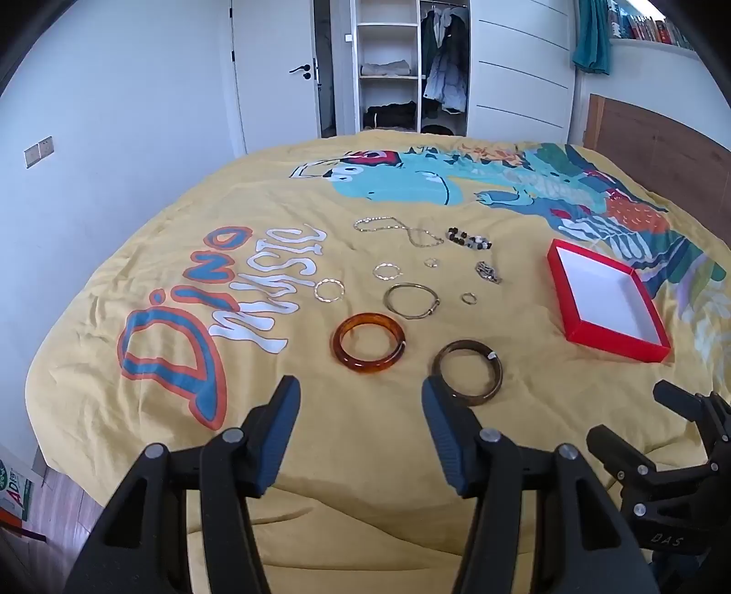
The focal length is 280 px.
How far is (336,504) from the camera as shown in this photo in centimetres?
17.8

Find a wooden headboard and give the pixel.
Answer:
(662, 151)

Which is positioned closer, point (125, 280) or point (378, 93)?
point (125, 280)

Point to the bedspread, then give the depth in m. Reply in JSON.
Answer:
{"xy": [335, 449], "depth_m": 0.211}

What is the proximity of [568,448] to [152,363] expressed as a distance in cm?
37.7

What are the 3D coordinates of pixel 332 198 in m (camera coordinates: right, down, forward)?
(-0.063, -0.241, 0.582)

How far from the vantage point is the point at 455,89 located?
119.5 cm

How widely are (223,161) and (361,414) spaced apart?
244.6cm

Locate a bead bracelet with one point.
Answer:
(468, 238)

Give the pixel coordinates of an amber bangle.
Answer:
[368, 343]

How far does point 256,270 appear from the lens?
15.60 inches

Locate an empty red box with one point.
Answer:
(607, 301)

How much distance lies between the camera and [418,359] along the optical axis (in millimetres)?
281

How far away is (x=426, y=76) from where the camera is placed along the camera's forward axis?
1.21m

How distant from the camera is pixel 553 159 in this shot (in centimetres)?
87.9

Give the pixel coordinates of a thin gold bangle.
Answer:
(411, 301)

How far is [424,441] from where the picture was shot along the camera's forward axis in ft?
0.70

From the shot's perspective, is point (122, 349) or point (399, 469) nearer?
point (399, 469)

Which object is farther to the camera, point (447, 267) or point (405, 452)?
point (447, 267)

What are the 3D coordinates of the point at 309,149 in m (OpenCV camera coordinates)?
(-0.216, -0.661, 1.021)

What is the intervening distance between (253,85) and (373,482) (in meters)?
2.46

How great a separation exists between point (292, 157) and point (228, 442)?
1069 millimetres

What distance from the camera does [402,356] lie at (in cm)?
28.6
